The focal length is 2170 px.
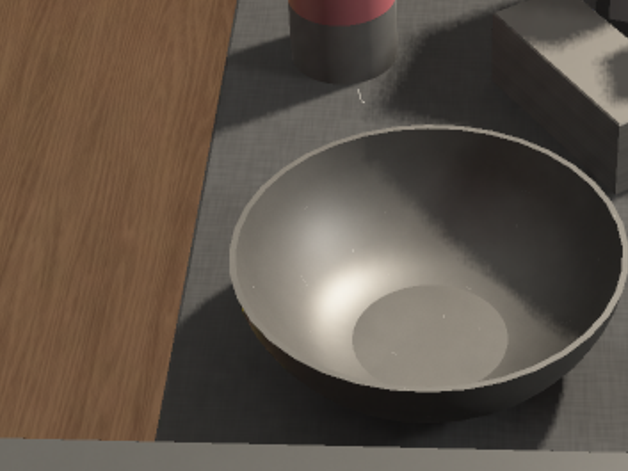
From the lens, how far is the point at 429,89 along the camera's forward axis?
3.911 ft

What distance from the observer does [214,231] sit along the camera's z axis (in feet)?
3.64

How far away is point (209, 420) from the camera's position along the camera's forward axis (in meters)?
1.01

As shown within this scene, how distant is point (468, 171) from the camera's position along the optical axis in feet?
3.52

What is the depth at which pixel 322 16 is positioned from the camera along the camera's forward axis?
3.841ft

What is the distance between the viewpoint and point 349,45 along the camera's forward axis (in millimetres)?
1181

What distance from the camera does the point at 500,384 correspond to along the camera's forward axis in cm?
93.6
